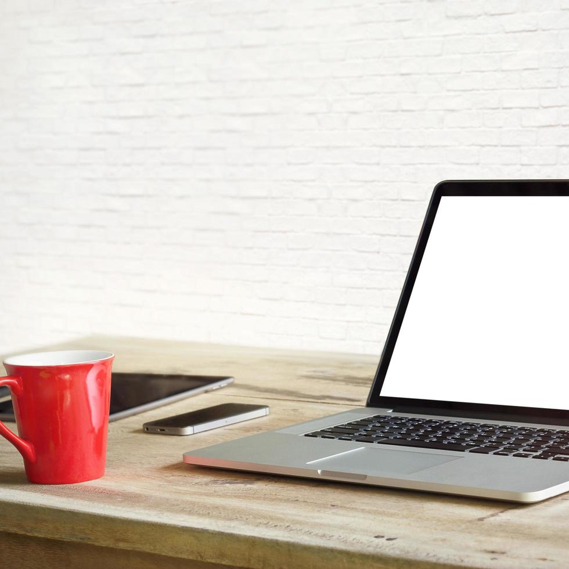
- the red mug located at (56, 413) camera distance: 1.03 m.
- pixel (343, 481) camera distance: 1.03 m.
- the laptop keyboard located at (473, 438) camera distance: 1.10 m.
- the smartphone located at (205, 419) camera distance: 1.24 m.
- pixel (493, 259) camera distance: 1.28 m.
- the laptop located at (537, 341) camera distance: 1.22 m.
